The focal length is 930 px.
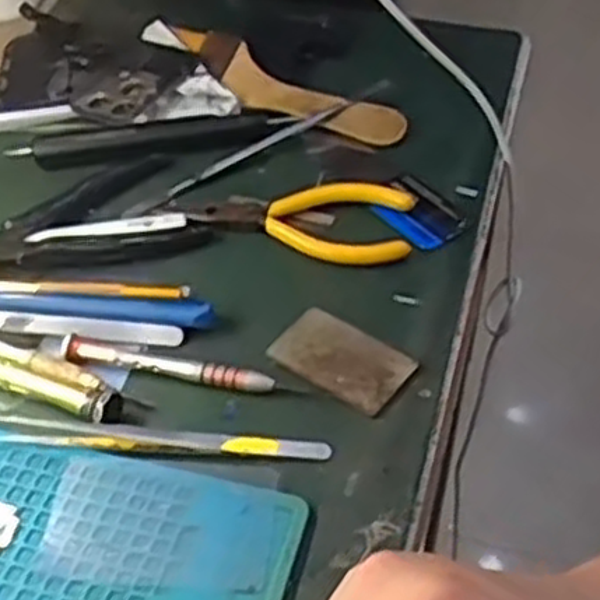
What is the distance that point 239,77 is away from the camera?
0.551 m

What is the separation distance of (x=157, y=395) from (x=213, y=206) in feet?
0.390

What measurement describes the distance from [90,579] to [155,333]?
0.122 metres

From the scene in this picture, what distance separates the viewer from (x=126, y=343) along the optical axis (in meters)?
0.423

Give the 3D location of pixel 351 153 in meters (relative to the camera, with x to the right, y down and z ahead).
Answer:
(0.029, -0.081, 0.522)

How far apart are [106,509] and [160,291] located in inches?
4.62

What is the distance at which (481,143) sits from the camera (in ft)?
1.674

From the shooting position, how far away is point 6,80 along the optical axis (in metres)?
0.569

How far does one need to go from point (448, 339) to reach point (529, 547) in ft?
3.511

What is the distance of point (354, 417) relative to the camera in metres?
0.392

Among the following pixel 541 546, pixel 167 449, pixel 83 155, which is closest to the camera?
pixel 167 449

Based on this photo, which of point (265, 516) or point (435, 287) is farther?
point (435, 287)

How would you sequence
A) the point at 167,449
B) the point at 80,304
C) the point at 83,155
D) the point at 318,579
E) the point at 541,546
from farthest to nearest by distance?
the point at 541,546, the point at 83,155, the point at 80,304, the point at 167,449, the point at 318,579

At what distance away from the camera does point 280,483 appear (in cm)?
36.9

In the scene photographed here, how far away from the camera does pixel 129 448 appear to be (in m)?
0.379

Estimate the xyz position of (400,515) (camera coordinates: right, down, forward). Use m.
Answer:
(0.039, 0.084, 0.358)

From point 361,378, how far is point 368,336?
0.086 feet

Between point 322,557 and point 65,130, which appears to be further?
point 65,130

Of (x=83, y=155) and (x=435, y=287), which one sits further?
(x=83, y=155)

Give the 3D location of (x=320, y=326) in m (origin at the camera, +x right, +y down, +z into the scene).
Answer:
(0.010, 0.012, 0.424)

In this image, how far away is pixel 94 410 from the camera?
1.259 feet

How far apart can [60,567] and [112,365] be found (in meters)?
0.096

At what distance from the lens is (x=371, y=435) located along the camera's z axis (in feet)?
1.266
